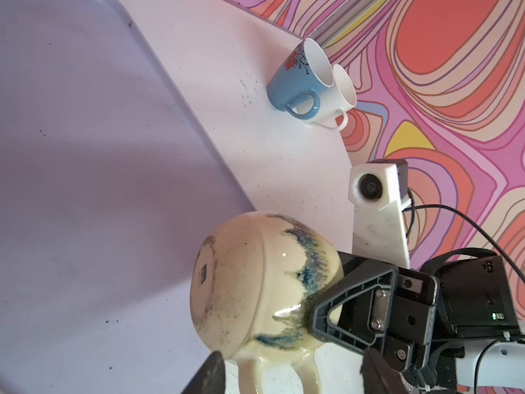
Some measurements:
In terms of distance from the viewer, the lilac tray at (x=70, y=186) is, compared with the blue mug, closer.
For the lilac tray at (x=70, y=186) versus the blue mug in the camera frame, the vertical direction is down.
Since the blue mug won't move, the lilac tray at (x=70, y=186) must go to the right in the image to meet it.
